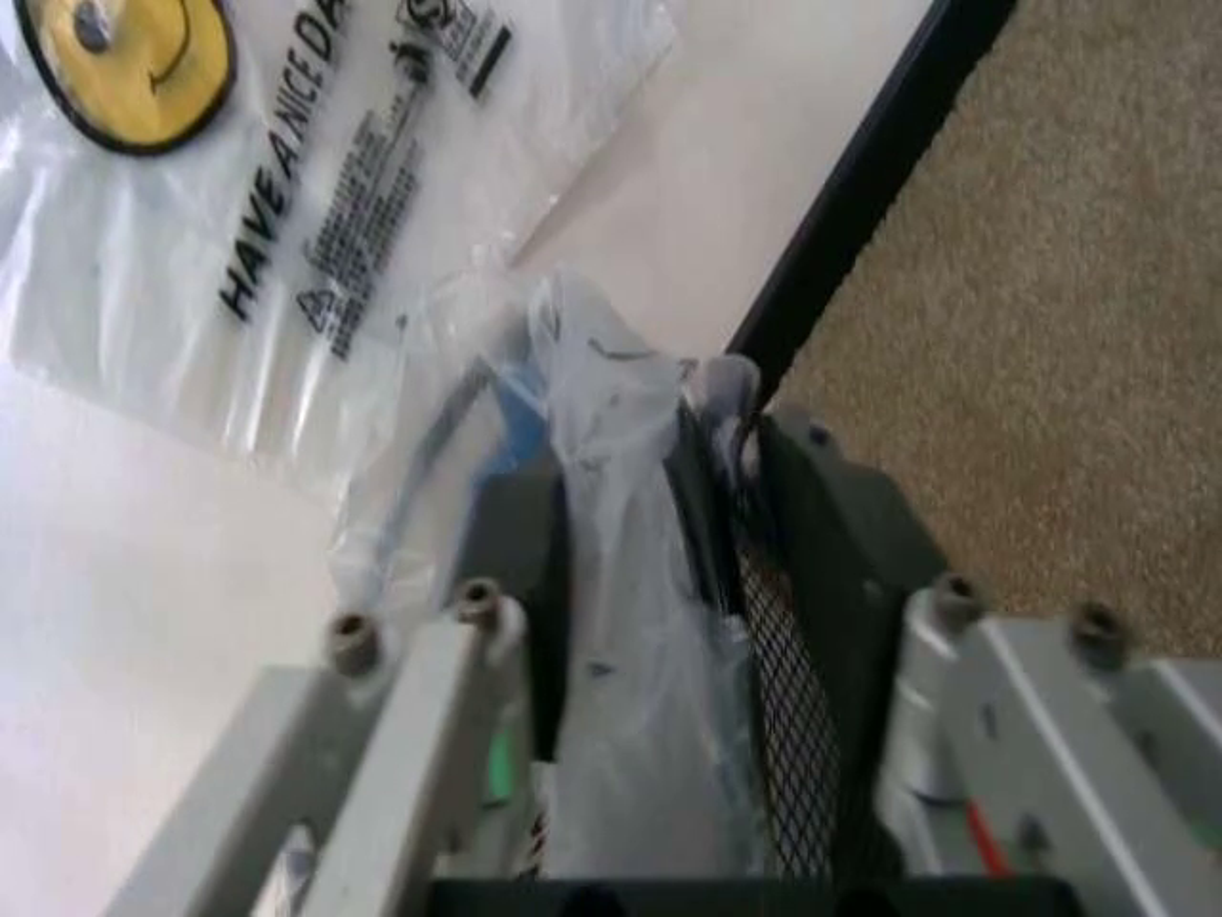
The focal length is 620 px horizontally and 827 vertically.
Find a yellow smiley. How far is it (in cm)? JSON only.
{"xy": [138, 71], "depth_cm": 28.5}
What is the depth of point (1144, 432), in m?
0.284
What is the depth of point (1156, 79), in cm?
31.3
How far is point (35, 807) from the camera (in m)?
0.478
